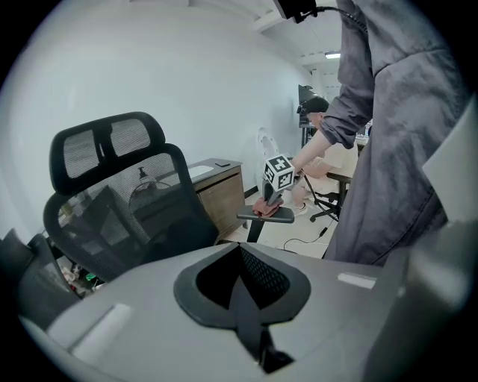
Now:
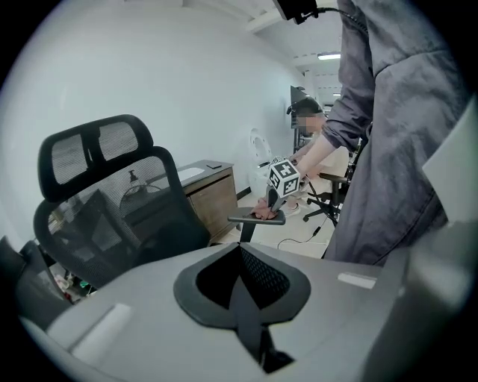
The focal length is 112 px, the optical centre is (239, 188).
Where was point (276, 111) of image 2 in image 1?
[284, 111]
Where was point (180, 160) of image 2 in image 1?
[189, 158]
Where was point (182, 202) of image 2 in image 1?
[192, 199]
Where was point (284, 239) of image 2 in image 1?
[290, 238]
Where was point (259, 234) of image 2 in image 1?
[265, 233]
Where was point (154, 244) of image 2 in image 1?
[163, 239]
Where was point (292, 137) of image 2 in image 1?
[300, 136]
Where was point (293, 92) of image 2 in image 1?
[301, 91]
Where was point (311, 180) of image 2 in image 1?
[319, 180]
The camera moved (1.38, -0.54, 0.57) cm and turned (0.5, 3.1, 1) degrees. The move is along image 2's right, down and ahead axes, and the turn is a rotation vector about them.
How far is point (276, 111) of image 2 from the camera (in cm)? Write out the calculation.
Match in image 1: (284, 111)
Lens distortion: too large to triangulate
Estimated depth ≈ 174.1 cm
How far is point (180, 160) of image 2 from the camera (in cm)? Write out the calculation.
Match in image 1: (189, 158)
Lens distortion: too large to triangulate
Estimated depth ≈ 101.1 cm
